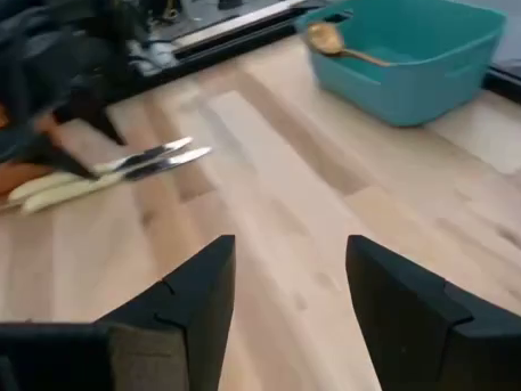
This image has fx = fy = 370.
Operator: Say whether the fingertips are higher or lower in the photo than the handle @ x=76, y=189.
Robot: lower
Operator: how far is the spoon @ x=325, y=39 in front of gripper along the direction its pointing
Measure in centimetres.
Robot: 39.6
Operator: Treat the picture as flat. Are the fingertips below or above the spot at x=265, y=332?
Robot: above
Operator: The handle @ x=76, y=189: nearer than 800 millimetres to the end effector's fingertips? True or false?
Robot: true
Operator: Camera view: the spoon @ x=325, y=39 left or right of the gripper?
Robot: right
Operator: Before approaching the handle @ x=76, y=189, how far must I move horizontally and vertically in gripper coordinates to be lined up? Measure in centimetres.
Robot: left: 21.8, then down: 9.5
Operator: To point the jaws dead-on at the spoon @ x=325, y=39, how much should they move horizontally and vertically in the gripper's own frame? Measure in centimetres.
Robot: right: 7.0, then up: 6.5
